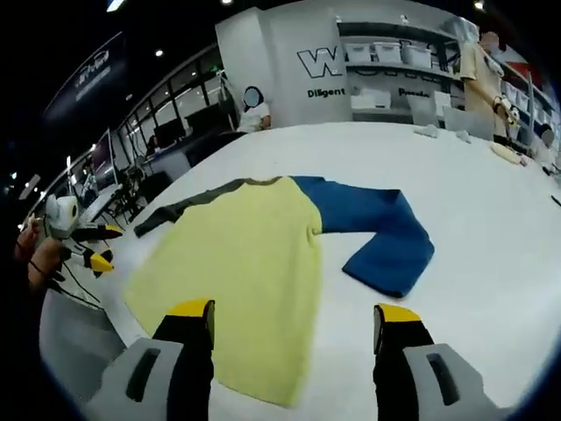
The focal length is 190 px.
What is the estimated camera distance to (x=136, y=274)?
27.8 centimetres

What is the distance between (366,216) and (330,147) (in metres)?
0.39

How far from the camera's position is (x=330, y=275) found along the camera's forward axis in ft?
0.72

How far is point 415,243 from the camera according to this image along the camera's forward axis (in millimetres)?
212

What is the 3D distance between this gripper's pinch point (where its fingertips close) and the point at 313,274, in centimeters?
9.5

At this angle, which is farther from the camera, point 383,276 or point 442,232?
point 442,232

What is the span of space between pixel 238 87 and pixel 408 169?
255.3 cm

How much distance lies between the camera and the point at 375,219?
266 millimetres

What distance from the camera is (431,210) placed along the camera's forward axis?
0.859 ft

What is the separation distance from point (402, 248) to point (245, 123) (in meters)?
2.29

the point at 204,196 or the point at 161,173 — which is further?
the point at 161,173

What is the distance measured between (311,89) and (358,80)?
682 millimetres

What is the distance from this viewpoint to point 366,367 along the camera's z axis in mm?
123

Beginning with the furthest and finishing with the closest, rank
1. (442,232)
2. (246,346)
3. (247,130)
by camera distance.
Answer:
(247,130), (442,232), (246,346)

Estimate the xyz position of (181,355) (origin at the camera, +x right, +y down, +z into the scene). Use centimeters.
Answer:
(-4.4, 5.5, 5.0)

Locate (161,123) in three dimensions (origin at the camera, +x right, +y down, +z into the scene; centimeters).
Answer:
(-335.8, -252.4, 346.6)

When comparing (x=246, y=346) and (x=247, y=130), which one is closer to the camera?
(x=246, y=346)

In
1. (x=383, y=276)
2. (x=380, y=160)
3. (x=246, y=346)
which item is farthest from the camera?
(x=380, y=160)

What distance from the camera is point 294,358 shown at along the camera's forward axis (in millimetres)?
145

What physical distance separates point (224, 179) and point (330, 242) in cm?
41.4

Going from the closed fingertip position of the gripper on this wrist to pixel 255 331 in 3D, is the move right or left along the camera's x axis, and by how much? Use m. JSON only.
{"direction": "left", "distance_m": 0.050}

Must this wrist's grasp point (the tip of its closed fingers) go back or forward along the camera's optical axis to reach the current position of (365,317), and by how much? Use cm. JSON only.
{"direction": "forward", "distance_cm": 3.9}

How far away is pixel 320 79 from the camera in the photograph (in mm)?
1978

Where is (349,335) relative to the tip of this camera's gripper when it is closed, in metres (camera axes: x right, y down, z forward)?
(0.048, 0.062, 0.028)

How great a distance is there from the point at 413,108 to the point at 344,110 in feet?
3.79

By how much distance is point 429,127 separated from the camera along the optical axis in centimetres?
56.7

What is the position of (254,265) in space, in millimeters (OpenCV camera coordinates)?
(-51, 64, 252)
